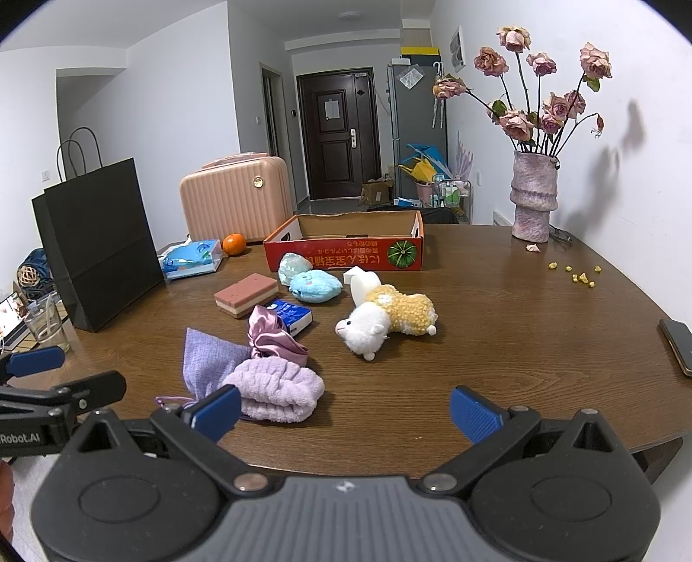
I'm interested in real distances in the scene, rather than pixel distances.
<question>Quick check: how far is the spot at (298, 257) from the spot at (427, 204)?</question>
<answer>254.5 cm</answer>
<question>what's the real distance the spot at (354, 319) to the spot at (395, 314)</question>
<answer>5.7 cm</answer>
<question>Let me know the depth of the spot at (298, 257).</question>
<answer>59.3 cm</answer>
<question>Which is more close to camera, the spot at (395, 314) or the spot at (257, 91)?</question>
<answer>The spot at (395, 314)</answer>
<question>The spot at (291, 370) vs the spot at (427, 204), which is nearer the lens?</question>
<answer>The spot at (291, 370)</answer>
